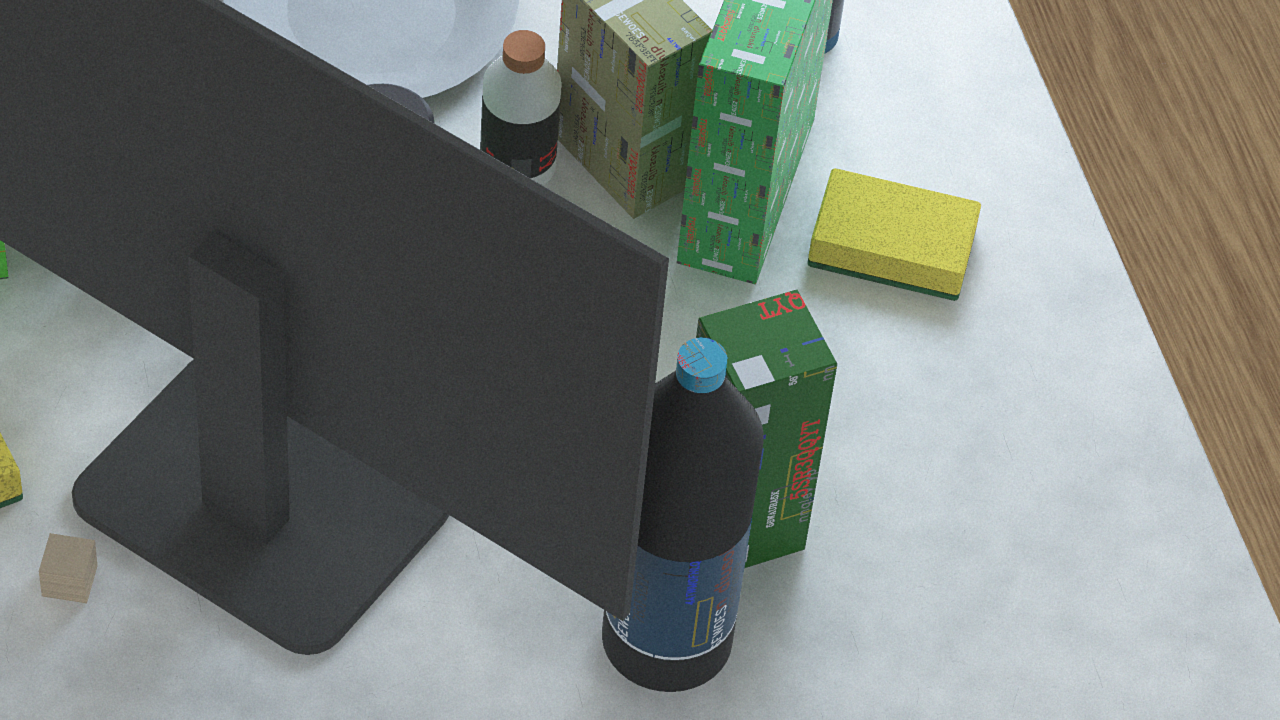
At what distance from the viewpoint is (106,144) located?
7.537ft

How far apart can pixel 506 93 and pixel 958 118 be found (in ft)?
1.192

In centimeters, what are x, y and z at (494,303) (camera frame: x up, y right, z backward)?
(3.3, -8.5, -215.4)

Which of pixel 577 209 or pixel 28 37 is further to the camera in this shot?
pixel 28 37

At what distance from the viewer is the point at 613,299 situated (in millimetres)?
2078

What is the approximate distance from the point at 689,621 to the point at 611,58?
1.439 ft

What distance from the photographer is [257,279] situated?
226.7 centimetres

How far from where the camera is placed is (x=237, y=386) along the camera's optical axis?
235.0 centimetres

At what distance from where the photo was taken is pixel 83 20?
2.214m

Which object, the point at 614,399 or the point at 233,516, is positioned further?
the point at 233,516

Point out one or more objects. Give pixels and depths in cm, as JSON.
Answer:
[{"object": "bottle", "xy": [522, 107], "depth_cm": 261.1}, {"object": "sponge", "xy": [894, 234], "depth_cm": 264.2}]

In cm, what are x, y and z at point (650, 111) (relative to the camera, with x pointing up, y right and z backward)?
(17.5, 0.7, -258.5)

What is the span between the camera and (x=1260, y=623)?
249.8 cm

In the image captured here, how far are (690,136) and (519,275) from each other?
1.800 ft

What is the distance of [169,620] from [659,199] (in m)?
0.496

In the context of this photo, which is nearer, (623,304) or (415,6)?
(623,304)

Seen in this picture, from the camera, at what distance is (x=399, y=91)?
259.0cm

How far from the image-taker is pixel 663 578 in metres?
2.329
